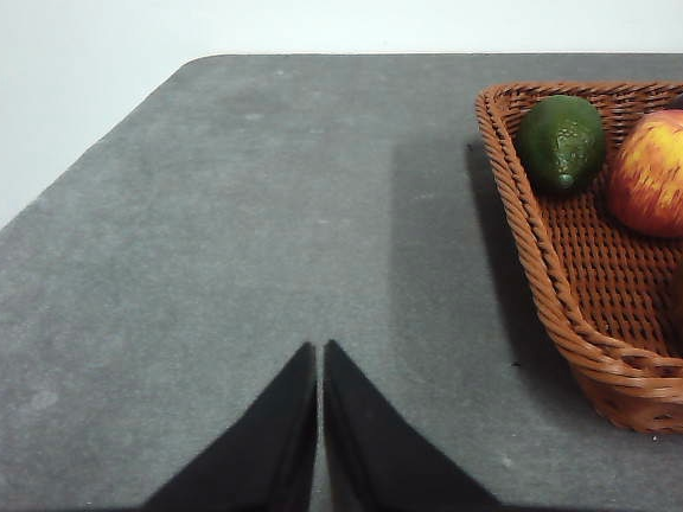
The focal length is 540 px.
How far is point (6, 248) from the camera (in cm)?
36.0
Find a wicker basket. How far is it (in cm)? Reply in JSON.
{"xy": [549, 264], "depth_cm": 23.4}
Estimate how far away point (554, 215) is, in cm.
35.0
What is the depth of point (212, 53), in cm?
71.6
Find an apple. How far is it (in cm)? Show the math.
Pixel: (656, 172)
Edge pixels: (648, 114), (648, 235)
Size in pixels = 235 − 114 = 121 px
Real size ≈ 7.0 cm
Depth = focal length × real size / size in pixels = 540 × 7.0 / 121 = 31.2 cm
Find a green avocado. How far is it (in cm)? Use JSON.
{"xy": [561, 140], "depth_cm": 34.4}
